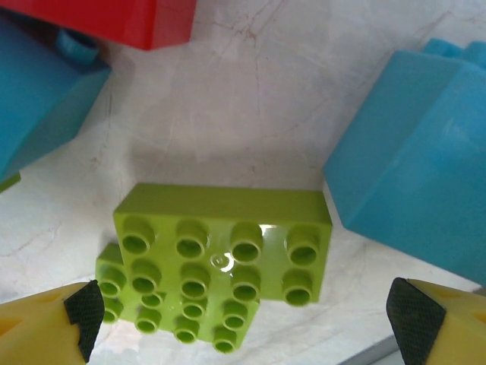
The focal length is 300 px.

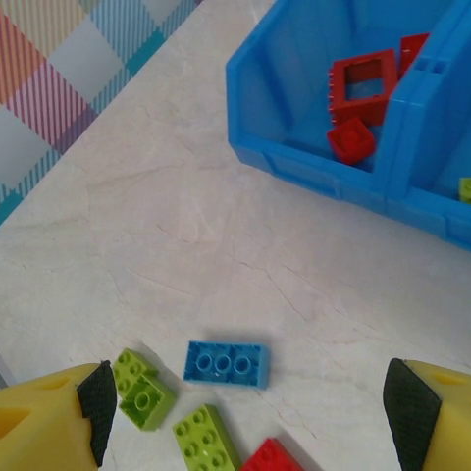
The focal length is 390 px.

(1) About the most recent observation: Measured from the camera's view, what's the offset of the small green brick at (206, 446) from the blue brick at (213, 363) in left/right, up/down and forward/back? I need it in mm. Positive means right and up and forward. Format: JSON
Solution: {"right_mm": -3, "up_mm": -51, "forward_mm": -26}
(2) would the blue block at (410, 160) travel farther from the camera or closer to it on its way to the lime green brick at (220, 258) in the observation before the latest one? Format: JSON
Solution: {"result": "farther"}
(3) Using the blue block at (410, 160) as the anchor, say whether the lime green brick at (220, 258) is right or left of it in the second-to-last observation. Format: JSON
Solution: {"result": "left"}
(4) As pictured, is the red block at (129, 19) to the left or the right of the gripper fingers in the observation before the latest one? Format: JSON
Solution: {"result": "left"}
